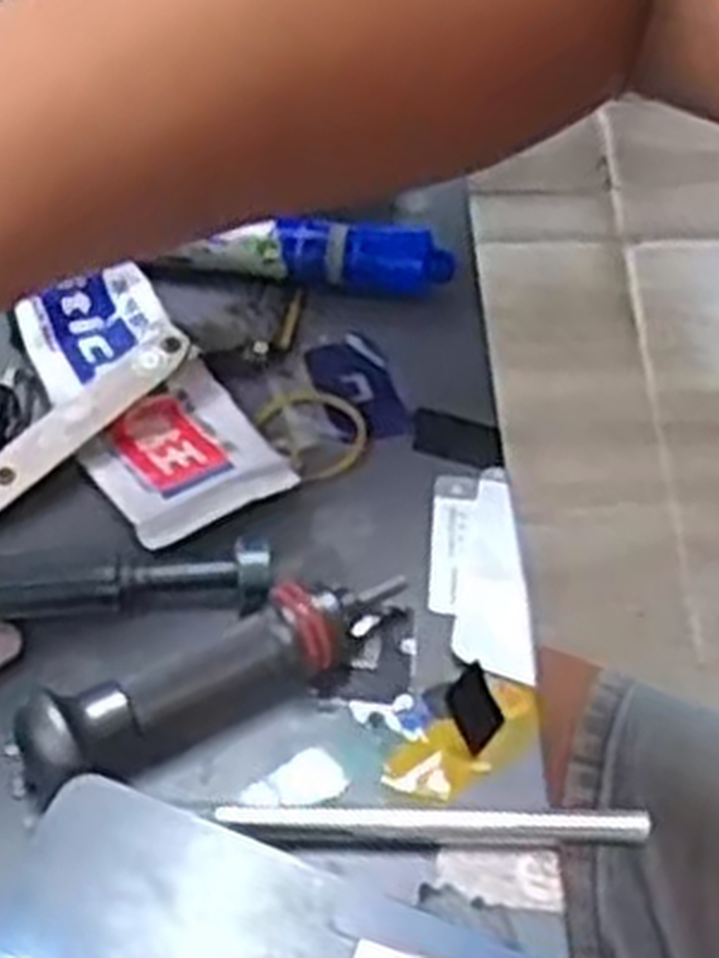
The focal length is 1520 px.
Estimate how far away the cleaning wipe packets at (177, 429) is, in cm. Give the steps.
Edges: (50, 289), (225, 517)
Real size ≈ 7.9 cm
Size in the image = sqrt((225 - 50)^2 + (517 - 289)^2) = 287 px
Distance = focal length * real size / size in the image = 1520 * 7.9 / 287 = 41.8 cm
